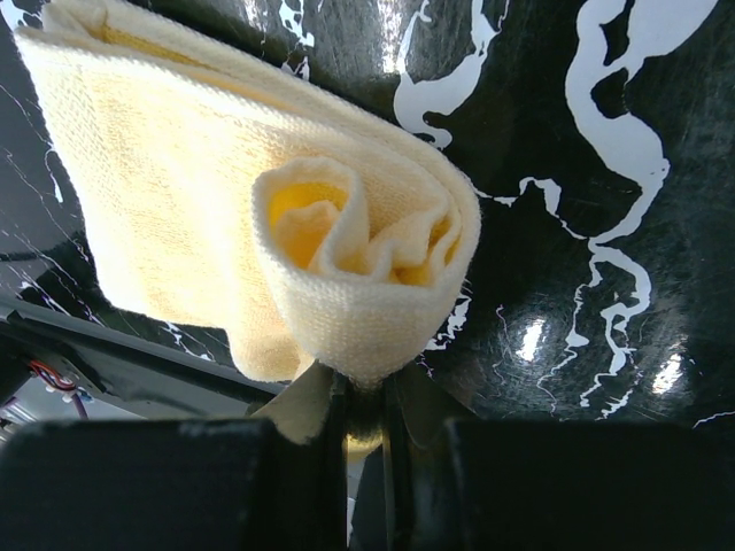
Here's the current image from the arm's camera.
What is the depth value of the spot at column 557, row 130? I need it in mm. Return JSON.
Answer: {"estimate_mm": 102}
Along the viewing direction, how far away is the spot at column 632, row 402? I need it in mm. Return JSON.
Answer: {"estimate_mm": 161}
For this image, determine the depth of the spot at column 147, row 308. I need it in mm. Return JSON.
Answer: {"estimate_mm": 194}
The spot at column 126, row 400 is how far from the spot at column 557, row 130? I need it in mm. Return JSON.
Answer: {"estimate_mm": 450}
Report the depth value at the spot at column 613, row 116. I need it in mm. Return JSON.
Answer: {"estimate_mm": 96}
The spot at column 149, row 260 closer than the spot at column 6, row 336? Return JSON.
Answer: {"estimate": true}
